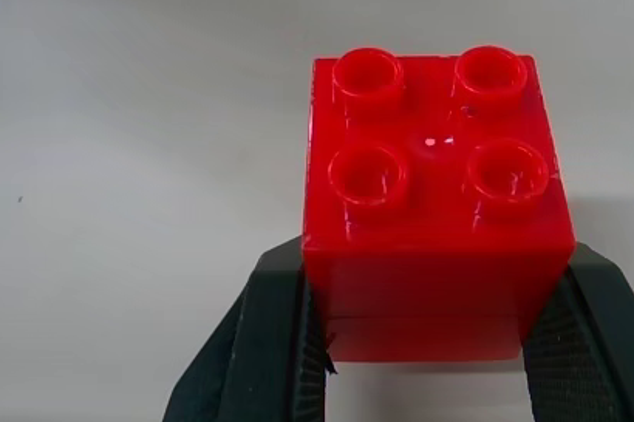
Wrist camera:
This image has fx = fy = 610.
Q1. What's the actual width across the red cube in centimeters? Just the number.
A1. 3

